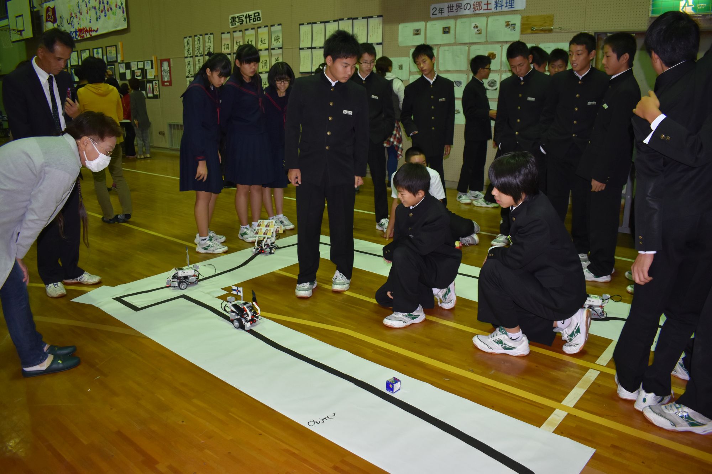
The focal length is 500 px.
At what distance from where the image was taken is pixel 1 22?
15961mm

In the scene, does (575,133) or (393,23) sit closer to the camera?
(575,133)

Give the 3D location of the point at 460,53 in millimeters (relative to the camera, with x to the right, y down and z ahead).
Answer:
(1415, -2501, 6859)

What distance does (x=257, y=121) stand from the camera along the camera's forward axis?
439 cm

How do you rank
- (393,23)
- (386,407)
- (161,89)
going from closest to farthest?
(386,407), (393,23), (161,89)

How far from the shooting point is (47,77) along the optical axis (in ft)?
10.7

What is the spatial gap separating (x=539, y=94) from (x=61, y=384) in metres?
4.21

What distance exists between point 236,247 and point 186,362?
6.83 feet

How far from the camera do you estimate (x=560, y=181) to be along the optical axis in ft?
13.3

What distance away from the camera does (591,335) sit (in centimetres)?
286

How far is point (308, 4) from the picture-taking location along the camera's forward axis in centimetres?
834

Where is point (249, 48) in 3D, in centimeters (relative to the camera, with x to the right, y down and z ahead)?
(-85, -152, 405)

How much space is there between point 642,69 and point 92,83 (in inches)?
233

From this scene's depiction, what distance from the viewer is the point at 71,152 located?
2.14 meters

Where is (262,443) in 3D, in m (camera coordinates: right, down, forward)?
(-0.36, 0.80, 1.96)

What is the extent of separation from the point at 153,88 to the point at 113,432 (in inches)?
435

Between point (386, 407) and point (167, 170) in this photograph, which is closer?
point (386, 407)

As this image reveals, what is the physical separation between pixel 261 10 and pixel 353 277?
276 inches

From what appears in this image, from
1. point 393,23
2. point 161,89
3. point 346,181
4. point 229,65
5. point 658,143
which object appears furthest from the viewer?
point 161,89

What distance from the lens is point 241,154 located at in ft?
14.5

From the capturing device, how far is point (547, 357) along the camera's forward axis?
263cm

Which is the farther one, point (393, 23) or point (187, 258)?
point (393, 23)

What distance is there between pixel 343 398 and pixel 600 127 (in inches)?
102
